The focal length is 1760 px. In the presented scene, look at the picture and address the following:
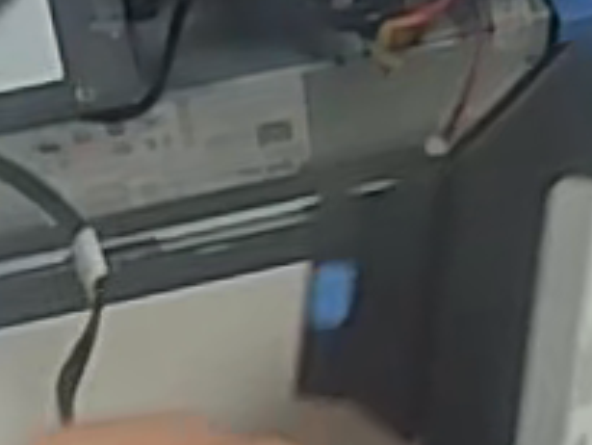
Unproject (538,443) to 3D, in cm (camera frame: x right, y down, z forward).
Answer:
(5.3, 4.8, 37.7)

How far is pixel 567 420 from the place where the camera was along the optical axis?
1.240 ft

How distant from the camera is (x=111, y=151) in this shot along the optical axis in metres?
0.48

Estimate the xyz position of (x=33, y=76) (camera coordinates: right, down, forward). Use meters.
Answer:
(-0.066, -0.037, 0.450)

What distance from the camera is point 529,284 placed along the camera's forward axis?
376 mm

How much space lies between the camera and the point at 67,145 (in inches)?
18.88

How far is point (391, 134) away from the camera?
0.50m

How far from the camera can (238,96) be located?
0.48 metres

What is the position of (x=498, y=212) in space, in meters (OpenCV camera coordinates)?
(0.043, -0.002, 0.374)

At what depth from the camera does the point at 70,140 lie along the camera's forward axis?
0.48 metres

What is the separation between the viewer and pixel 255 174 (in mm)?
507

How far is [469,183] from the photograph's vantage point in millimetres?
375

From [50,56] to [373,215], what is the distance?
0.369 feet
